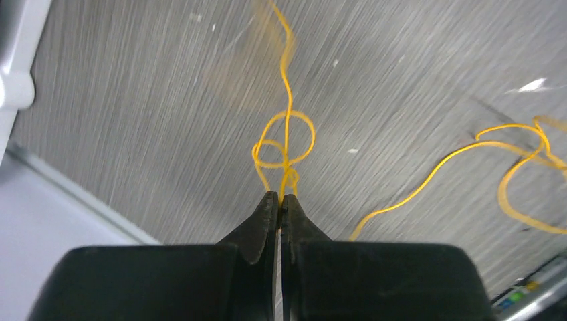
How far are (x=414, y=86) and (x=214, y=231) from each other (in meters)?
0.231

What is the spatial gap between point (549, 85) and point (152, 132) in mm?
314

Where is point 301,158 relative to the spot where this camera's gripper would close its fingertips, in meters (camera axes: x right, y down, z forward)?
(0.018, -0.021, 0.098)

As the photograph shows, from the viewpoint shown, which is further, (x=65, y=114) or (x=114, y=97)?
(x=65, y=114)

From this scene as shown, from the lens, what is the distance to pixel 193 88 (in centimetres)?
25.4

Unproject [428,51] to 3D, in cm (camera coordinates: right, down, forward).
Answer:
(9.8, -7.5, 19.3)

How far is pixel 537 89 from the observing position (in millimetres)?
183

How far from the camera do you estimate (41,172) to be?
390mm

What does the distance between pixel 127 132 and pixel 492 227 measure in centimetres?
33.8

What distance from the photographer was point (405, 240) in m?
0.245

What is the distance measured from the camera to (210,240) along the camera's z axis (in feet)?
1.020

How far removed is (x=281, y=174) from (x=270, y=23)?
12.4 centimetres

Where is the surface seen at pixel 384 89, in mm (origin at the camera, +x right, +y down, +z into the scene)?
(74, -53, 209)

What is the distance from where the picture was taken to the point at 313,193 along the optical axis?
255mm

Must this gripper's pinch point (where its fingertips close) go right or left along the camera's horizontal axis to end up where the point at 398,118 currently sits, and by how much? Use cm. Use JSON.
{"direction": "right", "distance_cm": 8.7}

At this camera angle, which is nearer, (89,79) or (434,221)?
(434,221)

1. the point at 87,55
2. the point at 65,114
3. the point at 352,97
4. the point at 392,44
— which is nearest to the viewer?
the point at 392,44

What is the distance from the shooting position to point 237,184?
27.6 centimetres

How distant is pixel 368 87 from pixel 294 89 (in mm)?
56

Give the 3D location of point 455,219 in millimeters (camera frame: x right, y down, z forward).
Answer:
(136, 45, 227)

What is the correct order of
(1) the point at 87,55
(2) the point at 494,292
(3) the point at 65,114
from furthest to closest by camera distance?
(3) the point at 65,114 > (1) the point at 87,55 > (2) the point at 494,292

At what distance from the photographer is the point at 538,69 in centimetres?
17.9

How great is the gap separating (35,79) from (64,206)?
0.195 metres

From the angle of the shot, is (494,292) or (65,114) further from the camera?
(65,114)

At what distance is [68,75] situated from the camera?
0.290 metres

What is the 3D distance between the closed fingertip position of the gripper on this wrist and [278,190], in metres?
0.116

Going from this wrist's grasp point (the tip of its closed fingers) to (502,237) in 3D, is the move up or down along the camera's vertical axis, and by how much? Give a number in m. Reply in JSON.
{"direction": "down", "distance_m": 0.040}
